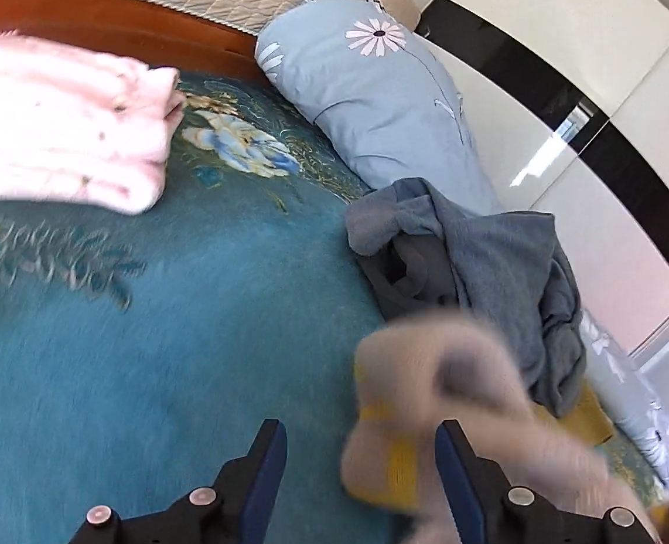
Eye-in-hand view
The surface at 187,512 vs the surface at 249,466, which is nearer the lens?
The surface at 187,512

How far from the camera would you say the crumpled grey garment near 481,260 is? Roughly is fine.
~27 centimeters

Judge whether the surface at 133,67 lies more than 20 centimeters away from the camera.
Yes

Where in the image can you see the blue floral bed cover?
125,343

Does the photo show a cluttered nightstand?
No

